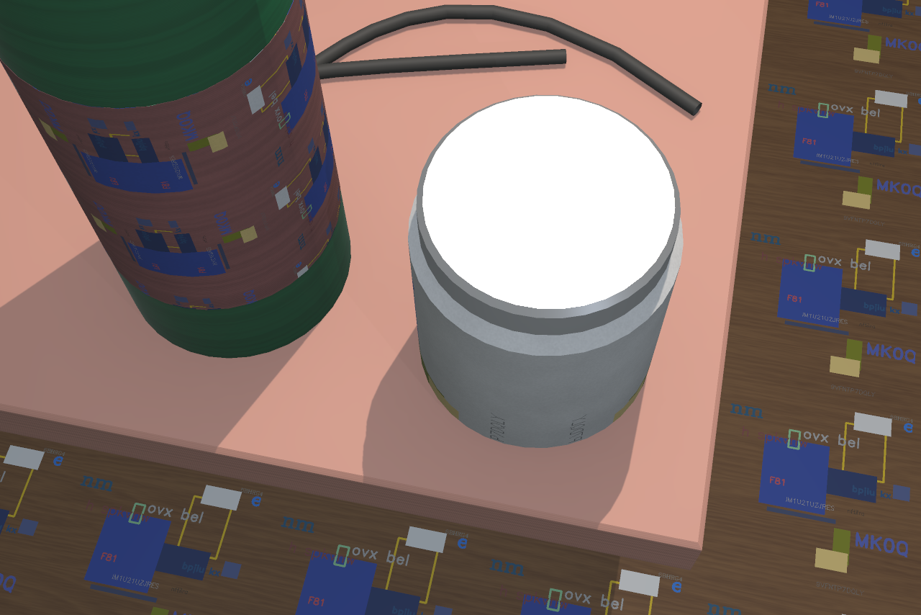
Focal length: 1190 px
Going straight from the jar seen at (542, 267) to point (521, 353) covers 2.8 centimeters.
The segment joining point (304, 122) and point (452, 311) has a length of 7.4 centimeters.
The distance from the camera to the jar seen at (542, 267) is 34.7 centimeters.
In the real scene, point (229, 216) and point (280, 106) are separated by 4.2 centimeters, point to point.
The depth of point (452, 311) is 36.1 centimeters.
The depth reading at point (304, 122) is 36.3 centimeters.
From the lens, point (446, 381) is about 40.8 centimeters away.
